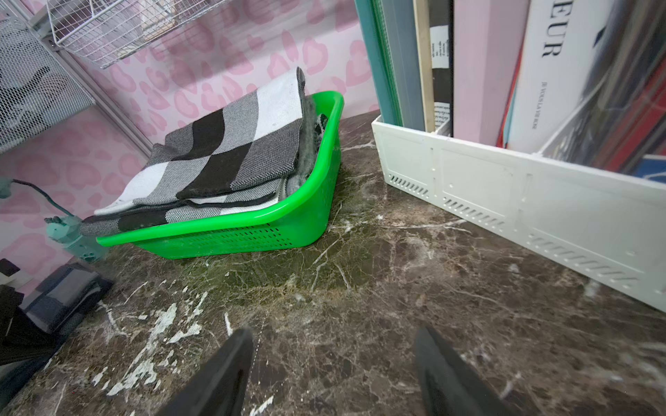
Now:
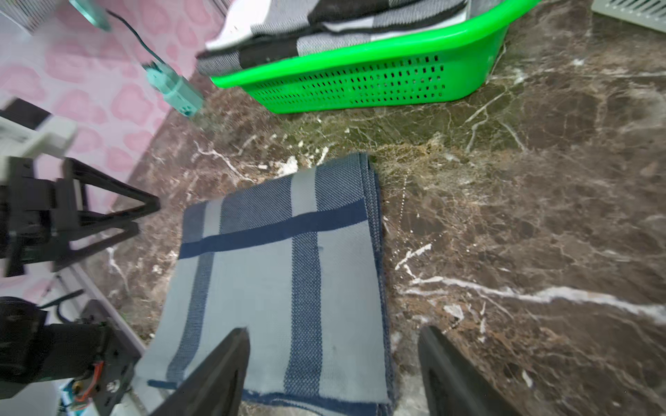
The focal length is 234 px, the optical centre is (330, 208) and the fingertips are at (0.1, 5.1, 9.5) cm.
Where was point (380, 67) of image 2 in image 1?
[234, 229]
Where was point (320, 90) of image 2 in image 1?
[198, 243]
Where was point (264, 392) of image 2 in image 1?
out of view
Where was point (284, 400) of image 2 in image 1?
out of view
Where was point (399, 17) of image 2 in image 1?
[242, 196]
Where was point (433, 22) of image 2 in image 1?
[262, 201]
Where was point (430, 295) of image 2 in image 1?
out of view
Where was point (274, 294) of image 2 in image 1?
out of view
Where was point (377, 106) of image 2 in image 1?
[254, 251]
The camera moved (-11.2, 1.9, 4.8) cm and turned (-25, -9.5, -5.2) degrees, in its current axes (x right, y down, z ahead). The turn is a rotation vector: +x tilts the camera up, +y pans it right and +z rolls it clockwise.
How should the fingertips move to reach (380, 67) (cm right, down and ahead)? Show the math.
Same point in image 1: (234, 229)
Lens distortion: small
With the camera's turn undone = (234, 229) rotated by (25, 9.5, 5.2) degrees = (276, 118)
Disparity in x = 276 − 380 = -104 px
Pixels from centre = 276 − 330 = -54 px
Depth = (focal length × move right − pixels from centre × move ahead) ÷ disparity = (234 × (-11.2) − (-54) × 4.8) ÷ (-104) = (-2620.8 − (-259.2)) ÷ (-104) = -2361.6 ÷ (-104) = 22.7 cm
Right of the camera ≈ 4.9 cm
Down from the camera ≈ -12.9 cm
From the fingertips = (right, down, depth) − fingertips = (4.9, -12.9, 22.7) − (0.1, 5.1, 9.5) = (4.8, -18.0, 13.2) cm
Between the fingers? no
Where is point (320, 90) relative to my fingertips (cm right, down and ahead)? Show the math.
Same point in image 1: (198, 243)
Lens distortion: small
With the camera's turn undone = (198, 243) rotated by (25, 9.5, 5.2) degrees = (244, 130)
Disparity in x = 244 − 320 = -76 px
Pixels from centre = 244 − 330 = -86 px
Depth = (focal length × move right − pixels from centre × move ahead) ÷ disparity = (234 × (-11.2) − (-86) × 4.8) ÷ (-76) = (-2620.8 − (-412.8)) ÷ (-76) = -2208 ÷ (-76) = 29.1 cm
Right of the camera ≈ -1.2 cm
Down from the camera ≈ -13.8 cm
From the fingertips = (right, down, depth) − fingertips = (-1.2, -13.8, 29.1) − (0.1, 5.1, 9.5) = (-1.3, -18.9, 19.6) cm
Between the fingers? no
